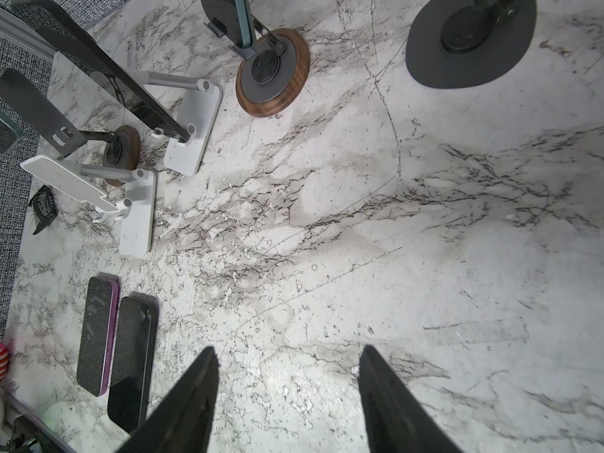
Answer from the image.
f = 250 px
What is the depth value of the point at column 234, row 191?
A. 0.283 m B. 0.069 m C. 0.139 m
A.
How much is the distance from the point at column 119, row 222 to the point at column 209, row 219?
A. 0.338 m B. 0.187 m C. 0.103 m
B.
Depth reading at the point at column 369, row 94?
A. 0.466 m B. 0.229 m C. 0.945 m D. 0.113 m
B.
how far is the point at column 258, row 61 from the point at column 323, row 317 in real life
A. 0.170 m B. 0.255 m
B.
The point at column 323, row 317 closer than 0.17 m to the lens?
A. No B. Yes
A.
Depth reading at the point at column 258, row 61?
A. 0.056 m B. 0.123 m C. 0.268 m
C.
